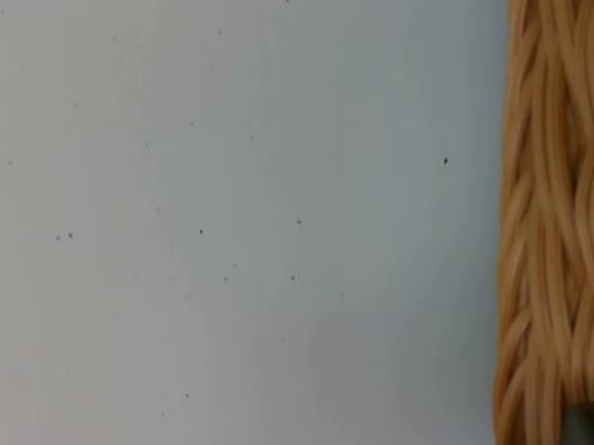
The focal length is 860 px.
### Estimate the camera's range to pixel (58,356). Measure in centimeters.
20.3

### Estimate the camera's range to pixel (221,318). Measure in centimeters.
22.4

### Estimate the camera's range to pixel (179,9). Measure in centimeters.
21.3

